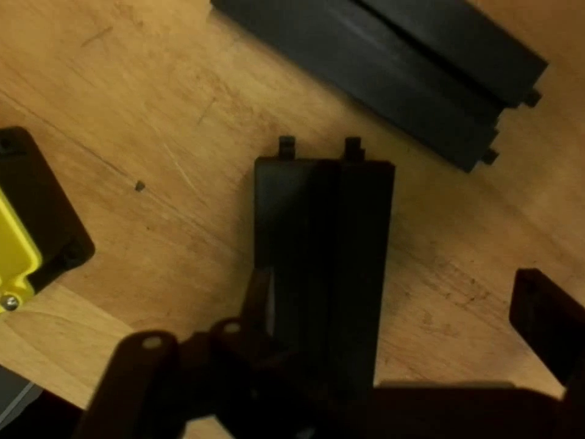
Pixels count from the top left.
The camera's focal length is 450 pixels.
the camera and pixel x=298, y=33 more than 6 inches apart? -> Yes.
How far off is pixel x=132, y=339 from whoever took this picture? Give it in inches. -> 4.3
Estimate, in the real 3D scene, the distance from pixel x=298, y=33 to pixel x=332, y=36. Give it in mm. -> 16
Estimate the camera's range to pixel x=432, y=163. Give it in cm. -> 24.1
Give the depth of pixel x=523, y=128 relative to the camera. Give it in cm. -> 23.4
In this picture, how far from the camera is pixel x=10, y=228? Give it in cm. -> 20.5
